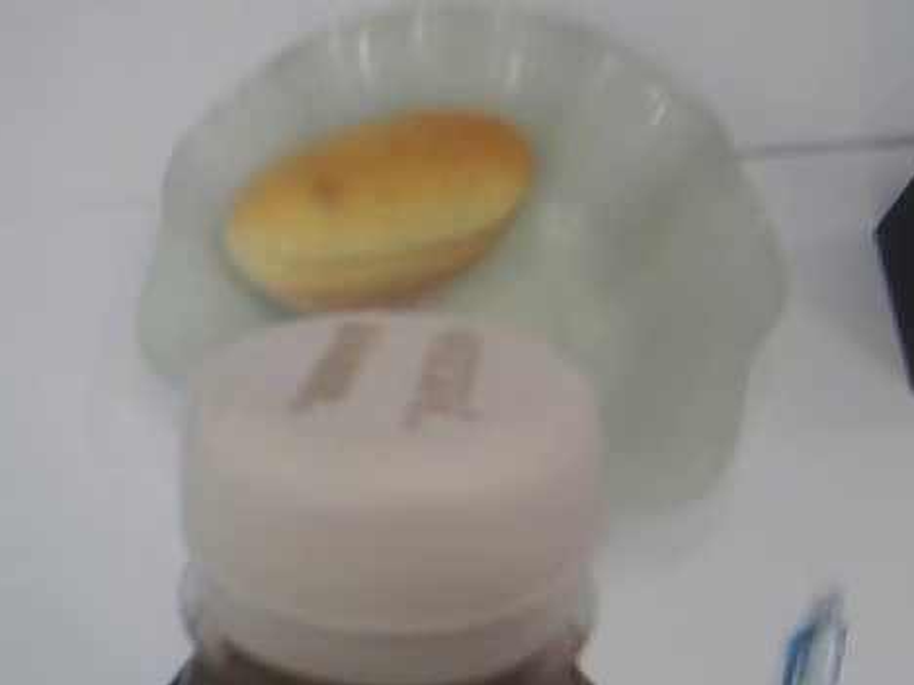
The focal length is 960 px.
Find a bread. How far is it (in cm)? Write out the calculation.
Location: (383, 209)
Opposite edges: (230, 255), (531, 177)
Size in pixels = sqrt((531 - 230)^2 + (255 - 177)^2) = 311 px
Physical size: about 11.5 cm
Distance from the camera = focal length * physical size / size in pixels = 960 * 11.5 / 311 = 35.5 cm
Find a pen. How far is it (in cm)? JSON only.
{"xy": [813, 658], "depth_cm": 31.7}
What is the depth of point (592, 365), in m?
0.364
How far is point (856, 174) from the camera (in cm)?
39.5
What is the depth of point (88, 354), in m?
0.382
